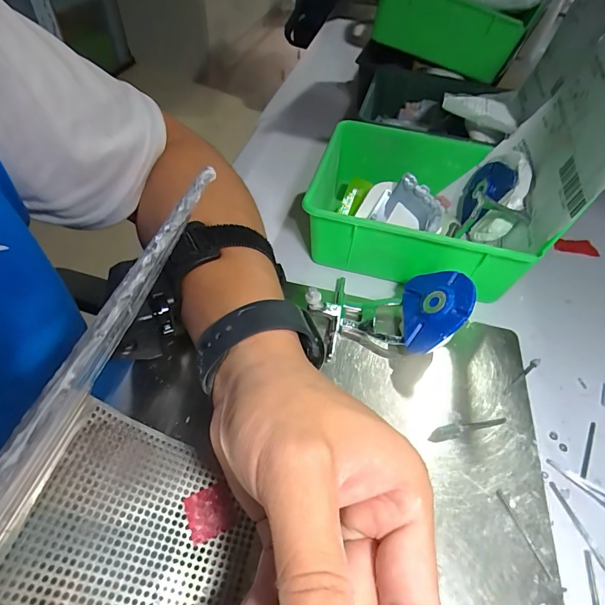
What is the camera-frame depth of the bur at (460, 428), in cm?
23.6
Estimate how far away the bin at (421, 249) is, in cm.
33.5
